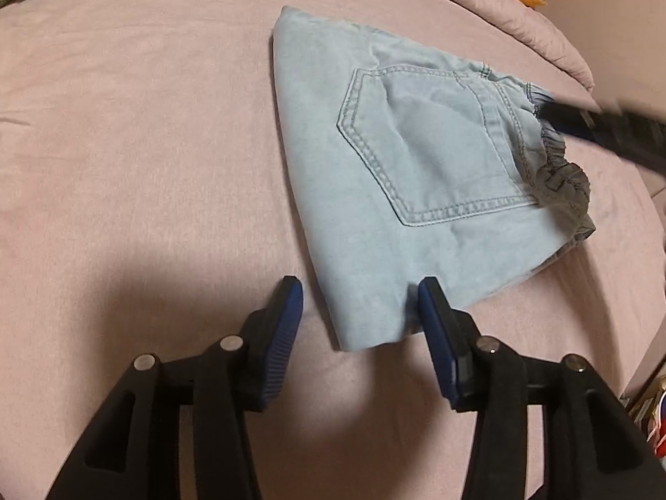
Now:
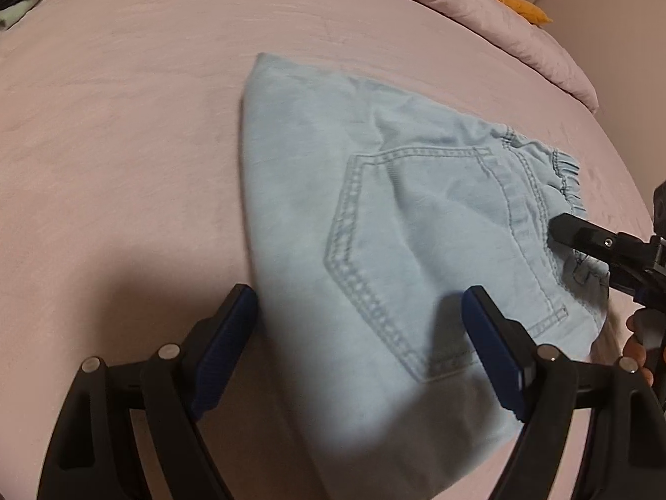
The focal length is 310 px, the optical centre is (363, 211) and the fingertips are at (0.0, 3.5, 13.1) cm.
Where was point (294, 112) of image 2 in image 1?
[312, 40]
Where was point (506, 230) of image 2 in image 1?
[481, 127]
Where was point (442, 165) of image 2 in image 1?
[425, 78]
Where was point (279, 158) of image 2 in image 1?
[302, 67]
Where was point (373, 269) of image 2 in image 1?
[371, 134]
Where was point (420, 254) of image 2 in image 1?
[405, 135]
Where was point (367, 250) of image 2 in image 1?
[366, 121]
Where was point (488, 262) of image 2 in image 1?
[460, 143]
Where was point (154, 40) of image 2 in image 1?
[192, 0]
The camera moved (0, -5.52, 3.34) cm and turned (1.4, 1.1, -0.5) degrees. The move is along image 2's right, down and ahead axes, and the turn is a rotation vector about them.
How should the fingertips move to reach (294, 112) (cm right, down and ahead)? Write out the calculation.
Match in image 1: (312, 40)
Lens distortion: too large to triangulate
Estimated depth ≈ 13.2 cm
Right of the camera ≈ -3.1 cm
Down from the camera ≈ -4.4 cm
From the fingertips = (right, down, depth) − fingertips = (-3.1, -4.4, 13.2) − (0.0, 3.5, 13.1) = (-3.1, -7.9, 0.1) cm
If I closed now, would that point be between the fingertips? no
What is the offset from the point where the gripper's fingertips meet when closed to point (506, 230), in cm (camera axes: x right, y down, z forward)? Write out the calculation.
Match in image 1: (481, 127)
Lens distortion: too large to triangulate
Estimated depth ≈ 14.6 cm
Right of the camera ≈ 7.3 cm
Down from the camera ≈ 1.0 cm
From the fingertips = (right, down, depth) − fingertips = (7.3, 1.0, 14.6) − (0.0, 3.5, 13.1) = (7.3, -2.5, 1.5) cm
If I closed now, would that point be between the fingertips? no
